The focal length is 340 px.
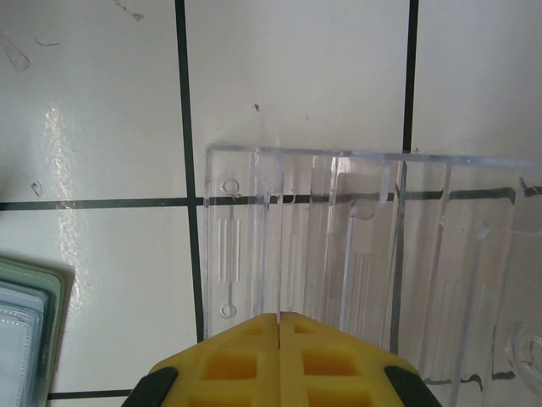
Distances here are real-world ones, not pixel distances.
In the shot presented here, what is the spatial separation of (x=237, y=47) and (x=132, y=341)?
0.149 meters

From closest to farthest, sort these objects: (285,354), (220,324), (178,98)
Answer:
1. (285,354)
2. (178,98)
3. (220,324)

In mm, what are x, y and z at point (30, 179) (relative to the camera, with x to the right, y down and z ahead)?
(-109, -13, 150)

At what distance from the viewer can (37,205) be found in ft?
0.500

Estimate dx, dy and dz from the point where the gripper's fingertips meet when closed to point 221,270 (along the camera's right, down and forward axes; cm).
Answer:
(-2.6, -0.4, 6.8)

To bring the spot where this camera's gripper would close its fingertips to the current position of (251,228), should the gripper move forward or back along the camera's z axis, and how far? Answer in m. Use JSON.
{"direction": "forward", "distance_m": 0.065}

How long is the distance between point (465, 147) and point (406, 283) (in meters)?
0.071

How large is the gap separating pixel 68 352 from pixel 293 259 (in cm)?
12.3

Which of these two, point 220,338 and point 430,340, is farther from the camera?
point 430,340

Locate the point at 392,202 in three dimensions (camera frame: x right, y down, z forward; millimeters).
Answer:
(58, -2, 158)

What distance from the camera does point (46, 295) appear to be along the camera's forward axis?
0.155 metres

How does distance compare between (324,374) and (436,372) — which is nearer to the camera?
(324,374)

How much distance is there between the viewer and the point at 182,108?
0.147 m

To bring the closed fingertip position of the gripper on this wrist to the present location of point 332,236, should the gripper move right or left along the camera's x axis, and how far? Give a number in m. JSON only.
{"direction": "right", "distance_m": 0.027}

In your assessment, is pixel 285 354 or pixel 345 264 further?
pixel 345 264

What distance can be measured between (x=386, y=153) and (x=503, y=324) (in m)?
0.111

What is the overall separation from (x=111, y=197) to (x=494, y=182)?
180mm

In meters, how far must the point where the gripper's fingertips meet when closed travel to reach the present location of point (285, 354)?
0.027

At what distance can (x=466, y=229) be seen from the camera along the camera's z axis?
16.2 centimetres

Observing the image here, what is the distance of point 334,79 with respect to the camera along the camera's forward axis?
14.7 centimetres

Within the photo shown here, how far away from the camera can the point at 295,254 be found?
0.160 meters

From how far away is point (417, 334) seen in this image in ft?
0.563

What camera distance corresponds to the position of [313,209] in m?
0.157

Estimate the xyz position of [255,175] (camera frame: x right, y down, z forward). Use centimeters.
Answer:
(-0.7, -1.5, 15.3)

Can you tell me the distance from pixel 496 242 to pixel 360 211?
2.82 inches

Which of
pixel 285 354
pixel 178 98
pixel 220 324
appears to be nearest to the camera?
pixel 285 354

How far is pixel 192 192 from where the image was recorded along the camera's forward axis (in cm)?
15.4
